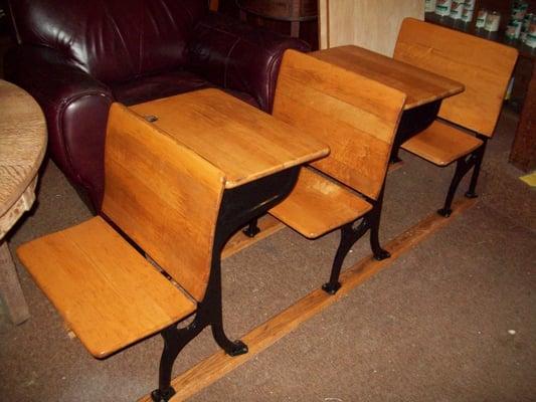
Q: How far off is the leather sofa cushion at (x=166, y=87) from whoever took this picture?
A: 2.86 meters from the camera.
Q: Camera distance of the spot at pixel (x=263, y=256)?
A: 2.63 meters.
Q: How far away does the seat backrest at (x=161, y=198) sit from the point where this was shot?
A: Somewhere near 1.82 meters.
